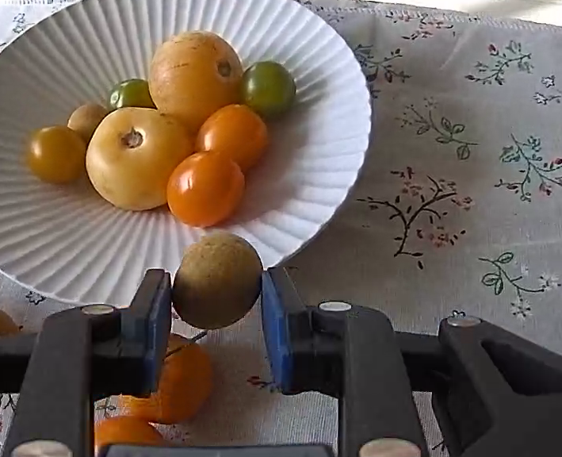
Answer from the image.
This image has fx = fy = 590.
Prompt: camera to the spot at pixel x=263, y=351 distance pls
Report lengths in cm. A rough figure will do.
Response: 24 cm

Prompt: Tell me which of the spot at pixel x=291, y=44 and the spot at pixel x=101, y=152 sits nearer to the lens.
Response: The spot at pixel x=101, y=152

Prompt: What's the camera depth reading for the spot at pixel x=177, y=7, in cm? A rough figure will do.
Response: 32 cm

Prompt: Using depth, how far is the spot at pixel x=101, y=152 from the spot at pixel x=263, y=351, in cm? A rough figure will do.
Response: 11 cm

Prompt: Depth reading at the spot at pixel x=48, y=243, in cm? A rough figure will do.
Response: 24 cm

Prompt: The spot at pixel x=522, y=221 is how far from the camera, in cm? A rough figure will do.
Response: 27 cm

Prompt: What's the camera depth reading for the spot at pixel x=86, y=74, in cm? A rough figure will do.
Response: 31 cm

